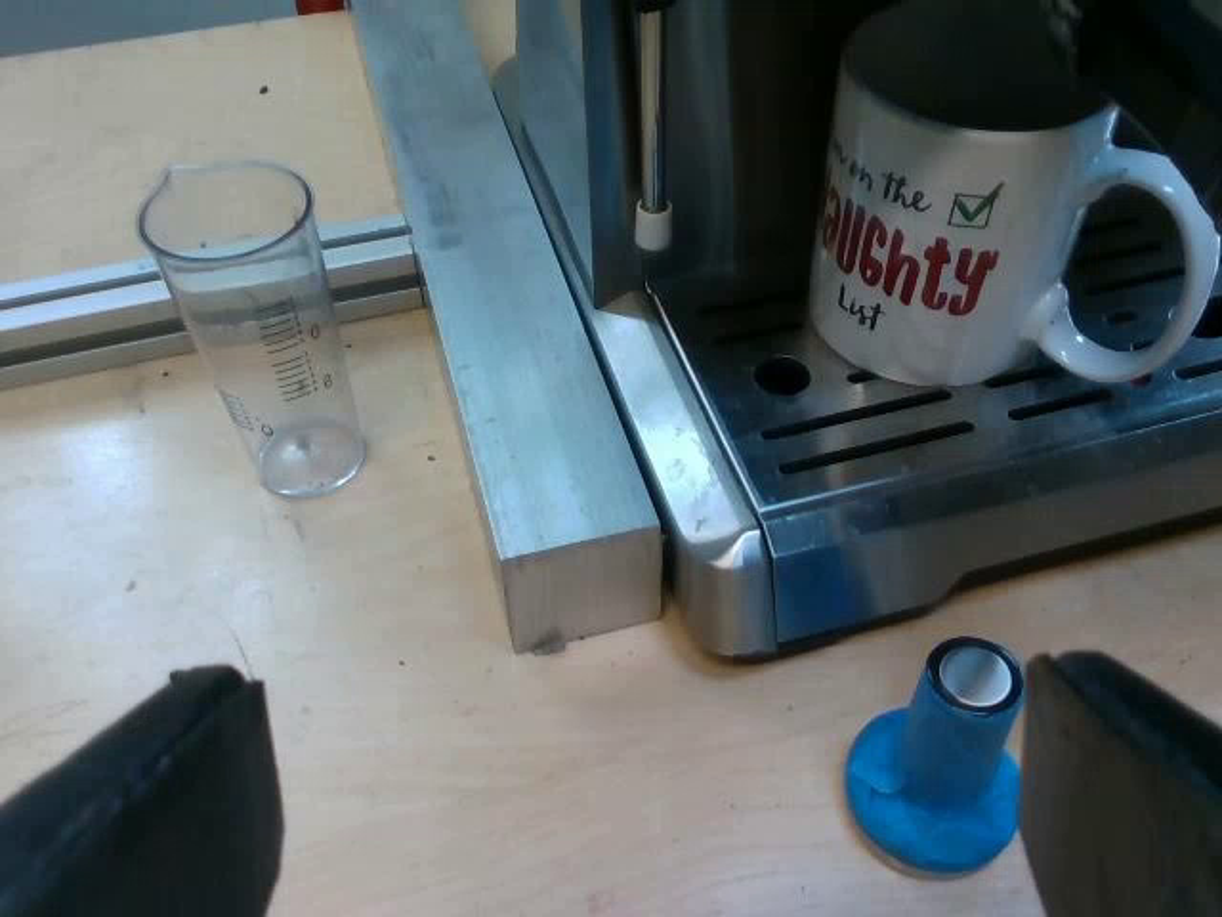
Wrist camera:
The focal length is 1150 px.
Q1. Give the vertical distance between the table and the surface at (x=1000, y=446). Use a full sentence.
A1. Relative to the table, the height of the surface at (x=1000, y=446) is 5.5 centimetres.

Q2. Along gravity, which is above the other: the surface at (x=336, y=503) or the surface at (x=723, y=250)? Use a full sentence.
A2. The one that's higher is the surface at (x=723, y=250).

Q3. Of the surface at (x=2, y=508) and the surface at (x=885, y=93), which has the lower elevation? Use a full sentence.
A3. The one that's lower is the surface at (x=2, y=508).

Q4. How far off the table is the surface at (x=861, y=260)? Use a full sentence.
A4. Measured up from the table, the surface at (x=861, y=260) is at 10.0 centimetres.

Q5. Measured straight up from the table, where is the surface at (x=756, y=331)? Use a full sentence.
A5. Measured up from the table, the surface at (x=756, y=331) is at 5.6 centimetres.

